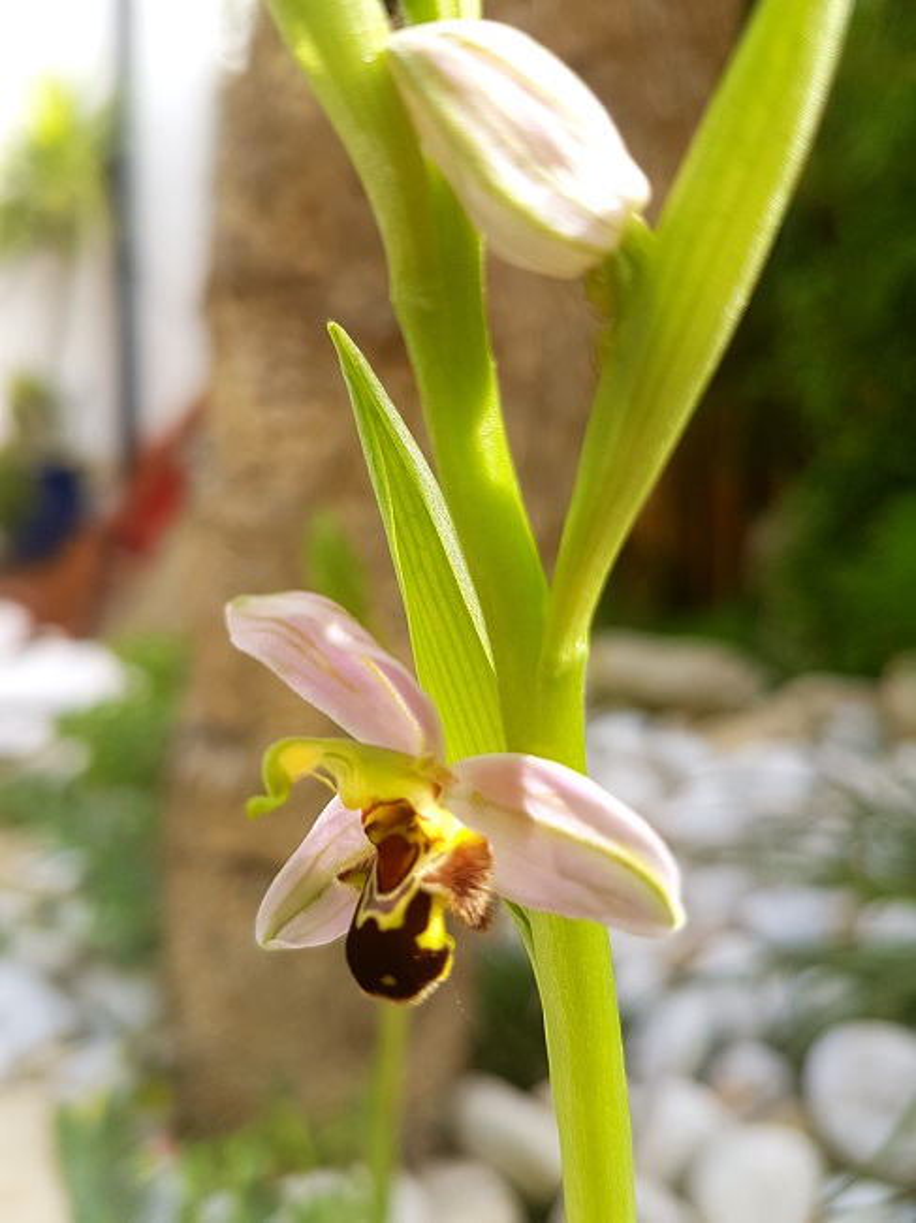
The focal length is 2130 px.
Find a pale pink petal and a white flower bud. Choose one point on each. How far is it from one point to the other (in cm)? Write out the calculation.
Pale pink petal: pixel (567, 843), depth: about 11.2 cm
White flower bud: pixel (520, 143), depth: about 10.8 cm
Difference in the image plane: about 3.6 cm
Depth difference = 11.2 - 10.8 = 0.4 cm
Straight-line distance = sqrt(difference in the image plane^2 + depth difference^2) = sqrt(3.6^2 + 0.4^2) = 3.6 cm
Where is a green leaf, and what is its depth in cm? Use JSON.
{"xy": [427, 565], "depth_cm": 11.6}
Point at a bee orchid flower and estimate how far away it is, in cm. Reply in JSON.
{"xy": [426, 817], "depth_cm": 11.8}
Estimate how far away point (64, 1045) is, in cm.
36.5
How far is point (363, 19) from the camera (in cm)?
11.5
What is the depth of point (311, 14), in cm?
11.5
